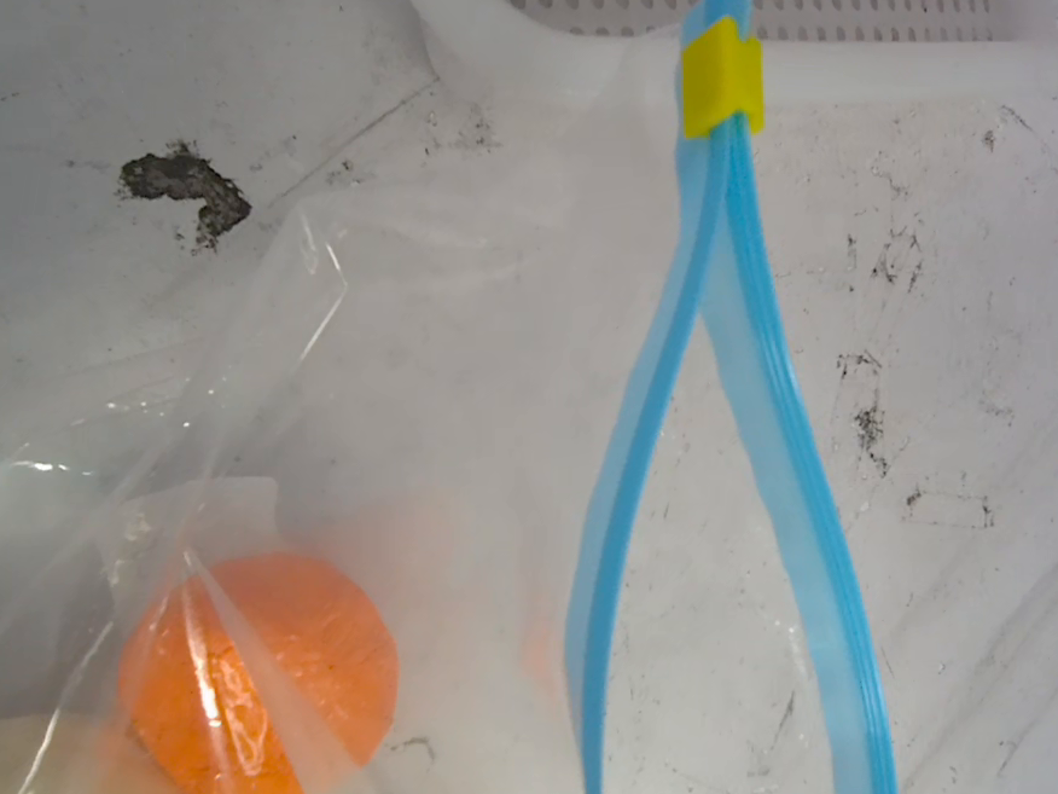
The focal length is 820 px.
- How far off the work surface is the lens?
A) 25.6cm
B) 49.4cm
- A)
